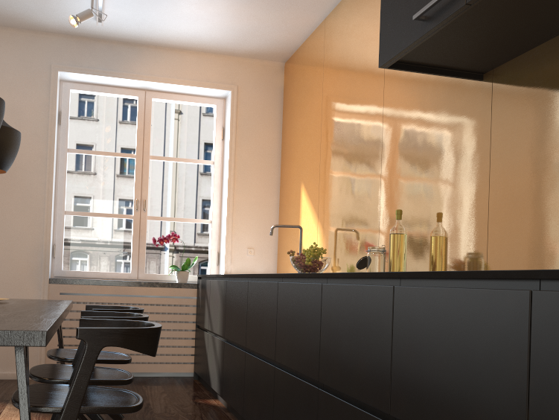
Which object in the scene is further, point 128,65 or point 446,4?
point 128,65

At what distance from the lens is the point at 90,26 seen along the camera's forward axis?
17.3 feet

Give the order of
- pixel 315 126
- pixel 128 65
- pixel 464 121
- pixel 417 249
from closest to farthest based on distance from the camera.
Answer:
pixel 464 121 < pixel 417 249 < pixel 315 126 < pixel 128 65

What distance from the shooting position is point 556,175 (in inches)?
92.5

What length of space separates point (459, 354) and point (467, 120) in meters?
1.63

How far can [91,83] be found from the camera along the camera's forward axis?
5718 mm

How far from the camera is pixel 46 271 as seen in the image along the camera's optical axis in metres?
5.24

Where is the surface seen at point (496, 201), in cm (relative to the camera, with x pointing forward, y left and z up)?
(268, -87, 3)

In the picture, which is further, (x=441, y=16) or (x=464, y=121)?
(x=464, y=121)

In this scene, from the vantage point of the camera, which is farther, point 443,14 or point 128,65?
point 128,65

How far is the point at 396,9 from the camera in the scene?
262 cm

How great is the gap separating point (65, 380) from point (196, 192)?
5149 cm

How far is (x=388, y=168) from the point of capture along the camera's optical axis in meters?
3.69

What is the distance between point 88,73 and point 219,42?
1106mm

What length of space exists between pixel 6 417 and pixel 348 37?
3191 millimetres

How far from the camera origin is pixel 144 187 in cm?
576

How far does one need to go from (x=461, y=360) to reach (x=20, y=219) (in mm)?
4471

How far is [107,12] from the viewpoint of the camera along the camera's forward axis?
498 centimetres

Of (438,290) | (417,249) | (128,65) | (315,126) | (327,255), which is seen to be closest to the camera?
(438,290)

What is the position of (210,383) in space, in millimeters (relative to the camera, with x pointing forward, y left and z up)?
(4695, 504, -1258)

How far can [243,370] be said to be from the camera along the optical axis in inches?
146

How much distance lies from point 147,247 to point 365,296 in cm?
5407

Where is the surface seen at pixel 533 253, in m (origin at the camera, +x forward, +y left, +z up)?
(2.43, -0.93, -0.16)
